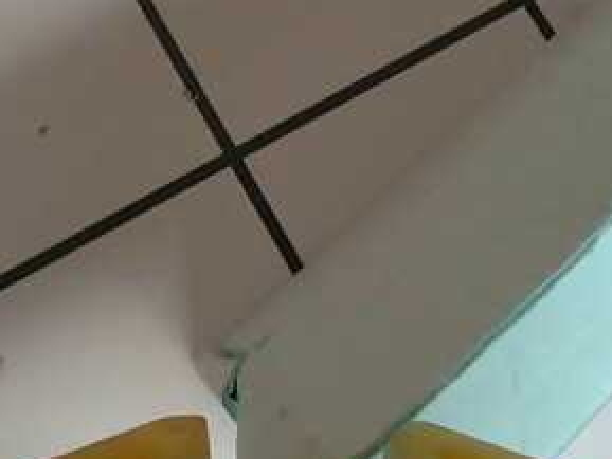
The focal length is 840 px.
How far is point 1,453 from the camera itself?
215 millimetres

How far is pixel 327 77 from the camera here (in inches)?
9.31

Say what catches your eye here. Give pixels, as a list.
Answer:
- long side wall (606, 174)

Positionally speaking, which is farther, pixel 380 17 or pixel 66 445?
pixel 380 17

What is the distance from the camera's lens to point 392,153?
0.774ft

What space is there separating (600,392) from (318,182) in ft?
0.31

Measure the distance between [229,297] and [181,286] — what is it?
0.044ft

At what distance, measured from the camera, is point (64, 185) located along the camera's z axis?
0.736ft

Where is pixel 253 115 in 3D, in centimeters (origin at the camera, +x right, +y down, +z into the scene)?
(-1.5, -3.2, 23.3)

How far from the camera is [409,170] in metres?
0.24

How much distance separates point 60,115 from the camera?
0.743ft

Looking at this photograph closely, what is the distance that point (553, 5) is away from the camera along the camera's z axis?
0.812 ft

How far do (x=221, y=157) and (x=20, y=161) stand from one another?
0.05 m

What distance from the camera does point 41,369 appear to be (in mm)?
218

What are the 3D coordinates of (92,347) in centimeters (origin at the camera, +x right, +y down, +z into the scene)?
(-5.6, 3.1, 22.0)

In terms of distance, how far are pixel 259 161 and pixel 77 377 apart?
2.93 inches
